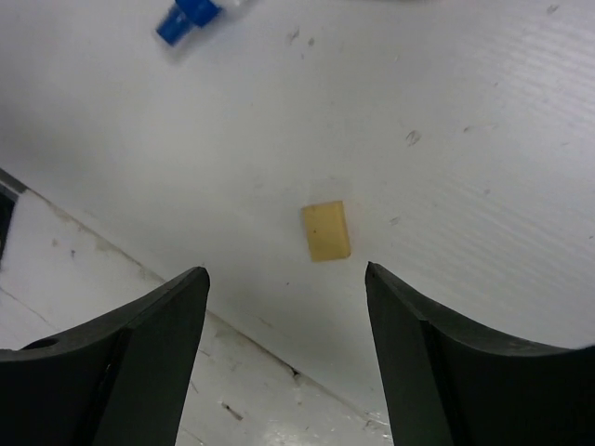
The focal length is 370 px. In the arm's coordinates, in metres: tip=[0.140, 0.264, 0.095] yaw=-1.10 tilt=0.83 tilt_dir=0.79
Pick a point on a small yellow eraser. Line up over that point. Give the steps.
Small yellow eraser: pixel (325, 222)
Going straight down, the gripper lands at: (327, 249)
Gap right in the picture ≈ -0.001 m
Gap up in the picture ≈ 0.015 m
Picture right, in the arm's axes = (cos(yaw), sin(yaw)) = (cos(-1.10), sin(-1.10)) = (0.454, -0.891)
Picture up, in the arm's axes = (-sin(yaw), cos(yaw)) = (0.891, 0.454)
Move = gap right × picture right + gap up × picture up = -0.001 × (0.454, -0.891) + 0.015 × (0.891, 0.454) = (0.013, 0.008) m
New position = tip + move = (0.140, 0.264) + (0.013, 0.008) = (0.153, 0.272) m
Distance to move = √(0.013² + 0.008²) = 0.015 m
Lined up to begin with (within 0.02 m)? 0.015 < 0.02, so yes
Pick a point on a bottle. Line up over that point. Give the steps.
Bottle: pixel (187, 14)
Going straight down, the gripper lands at: (327, 249)
Gap right in the picture ≈ -0.075 m
Gap up in the picture ≈ 0.131 m
Picture right, in the arm's axes = (cos(yaw), sin(yaw)) = (cos(-1.10), sin(-1.10)) = (0.454, -0.891)
Picture up, in the arm's axes = (-sin(yaw), cos(yaw)) = (0.891, 0.454)
Move = gap right × picture right + gap up × picture up = -0.075 × (0.454, -0.891) + 0.131 × (0.891, 0.454) = (0.083, 0.126) m
New position = tip + move = (0.140, 0.264) + (0.083, 0.126) = (0.223, 0.390) m
Distance to move = √(0.083² + 0.126²) = 0.151 m
Lined up to begin with (within 0.02 m)? 0.151 ≥ 0.02, so no
